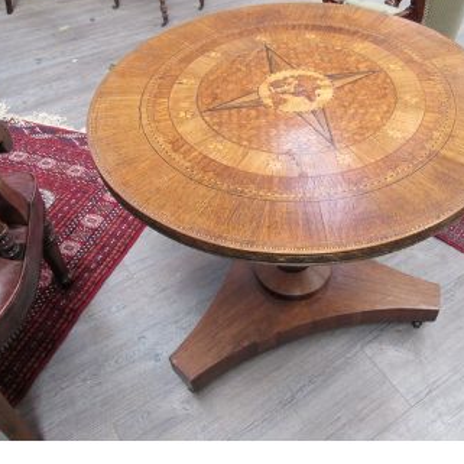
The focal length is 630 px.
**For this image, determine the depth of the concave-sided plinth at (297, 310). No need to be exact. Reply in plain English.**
The concave-sided plinth at (297, 310) is at a depth of 171 cm.

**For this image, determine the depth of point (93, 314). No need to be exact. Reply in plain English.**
Point (93, 314) is at a depth of 184 cm.

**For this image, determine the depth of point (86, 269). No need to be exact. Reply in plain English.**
Point (86, 269) is at a depth of 194 cm.

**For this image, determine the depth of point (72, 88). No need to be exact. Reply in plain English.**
Point (72, 88) is at a depth of 271 cm.

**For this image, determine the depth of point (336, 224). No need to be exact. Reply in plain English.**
Point (336, 224) is at a depth of 120 cm.

